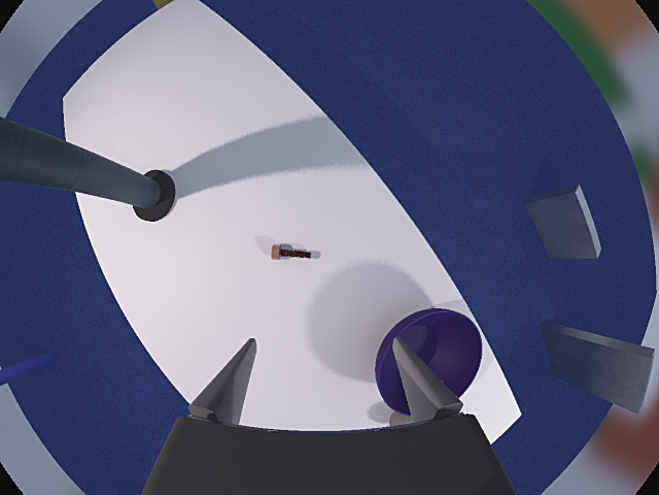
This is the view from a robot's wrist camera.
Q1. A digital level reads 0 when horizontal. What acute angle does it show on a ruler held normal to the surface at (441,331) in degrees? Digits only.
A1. 48

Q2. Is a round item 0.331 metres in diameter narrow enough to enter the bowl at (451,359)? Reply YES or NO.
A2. NO.

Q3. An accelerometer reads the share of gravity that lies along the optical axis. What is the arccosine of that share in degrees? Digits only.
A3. 4

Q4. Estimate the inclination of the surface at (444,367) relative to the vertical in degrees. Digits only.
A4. 40

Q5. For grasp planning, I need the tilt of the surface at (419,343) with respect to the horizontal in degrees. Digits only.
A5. 0

